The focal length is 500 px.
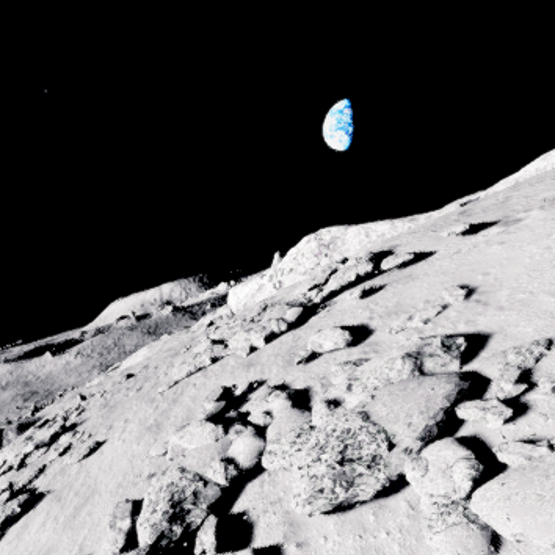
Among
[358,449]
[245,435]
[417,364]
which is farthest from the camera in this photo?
[245,435]

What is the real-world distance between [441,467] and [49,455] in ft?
48.9

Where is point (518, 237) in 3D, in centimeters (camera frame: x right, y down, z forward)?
(486, -68, 1164)

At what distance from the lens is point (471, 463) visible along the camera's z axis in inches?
242

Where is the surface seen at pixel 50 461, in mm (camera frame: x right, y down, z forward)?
(-7540, 6162, 15072)

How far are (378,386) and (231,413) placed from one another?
3.47 metres

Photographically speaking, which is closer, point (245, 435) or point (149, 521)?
point (149, 521)

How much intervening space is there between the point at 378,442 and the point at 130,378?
18.3 metres

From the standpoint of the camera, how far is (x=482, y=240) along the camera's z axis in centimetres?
1277

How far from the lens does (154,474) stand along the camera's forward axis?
10.3 meters

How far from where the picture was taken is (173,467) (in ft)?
29.9

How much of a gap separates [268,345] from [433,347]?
19.7 feet

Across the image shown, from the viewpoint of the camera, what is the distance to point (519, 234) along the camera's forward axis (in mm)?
11804

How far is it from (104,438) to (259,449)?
7.88 meters

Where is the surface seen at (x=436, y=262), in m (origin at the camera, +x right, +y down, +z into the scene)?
(3.67, -0.21, 12.95)

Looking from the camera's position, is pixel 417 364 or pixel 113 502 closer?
pixel 417 364

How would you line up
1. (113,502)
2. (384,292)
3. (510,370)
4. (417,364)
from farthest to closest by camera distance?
(384,292) > (113,502) > (417,364) > (510,370)

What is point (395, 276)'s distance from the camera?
45.0 feet

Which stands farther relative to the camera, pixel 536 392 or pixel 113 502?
pixel 113 502

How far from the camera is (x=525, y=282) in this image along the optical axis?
377 inches

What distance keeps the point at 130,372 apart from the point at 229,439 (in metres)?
18.1

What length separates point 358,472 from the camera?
22.0ft

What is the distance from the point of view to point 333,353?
11091 millimetres
